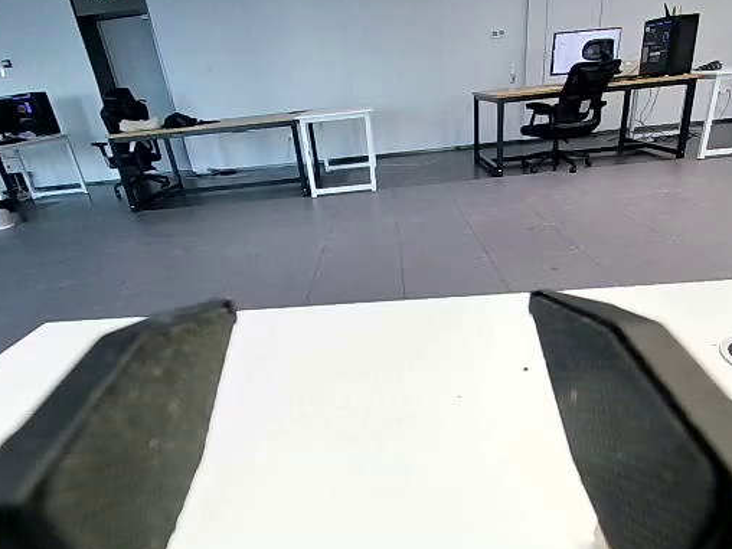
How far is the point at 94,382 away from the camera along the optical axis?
0.059m

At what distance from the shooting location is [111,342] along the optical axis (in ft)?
0.218

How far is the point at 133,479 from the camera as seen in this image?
0.061 meters

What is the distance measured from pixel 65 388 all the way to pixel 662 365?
83mm

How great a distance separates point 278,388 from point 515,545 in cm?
22.4

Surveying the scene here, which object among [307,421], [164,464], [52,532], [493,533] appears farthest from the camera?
[307,421]

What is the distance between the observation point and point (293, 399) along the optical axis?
1.229ft

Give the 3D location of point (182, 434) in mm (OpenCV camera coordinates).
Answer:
(-31, 27, 73)

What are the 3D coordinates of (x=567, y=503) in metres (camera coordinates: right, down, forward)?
(0.122, 0.140, 0.266)

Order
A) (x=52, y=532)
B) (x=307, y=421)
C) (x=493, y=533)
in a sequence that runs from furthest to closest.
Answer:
(x=307, y=421)
(x=493, y=533)
(x=52, y=532)

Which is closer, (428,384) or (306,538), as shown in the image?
(306,538)

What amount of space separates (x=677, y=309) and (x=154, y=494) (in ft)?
1.729

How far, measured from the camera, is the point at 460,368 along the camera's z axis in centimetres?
39.9

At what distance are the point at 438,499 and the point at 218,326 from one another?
240 millimetres

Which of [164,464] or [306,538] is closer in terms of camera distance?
[164,464]

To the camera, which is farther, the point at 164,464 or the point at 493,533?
the point at 493,533

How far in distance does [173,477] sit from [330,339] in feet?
1.281

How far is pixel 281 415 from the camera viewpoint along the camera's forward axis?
356mm

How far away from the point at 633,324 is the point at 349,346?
1.263ft

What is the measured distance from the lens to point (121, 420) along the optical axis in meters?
0.060

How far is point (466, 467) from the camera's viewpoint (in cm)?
29.6

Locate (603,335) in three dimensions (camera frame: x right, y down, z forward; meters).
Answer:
(0.038, 0.010, 0.071)

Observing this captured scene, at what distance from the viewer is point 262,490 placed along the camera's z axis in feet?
0.945
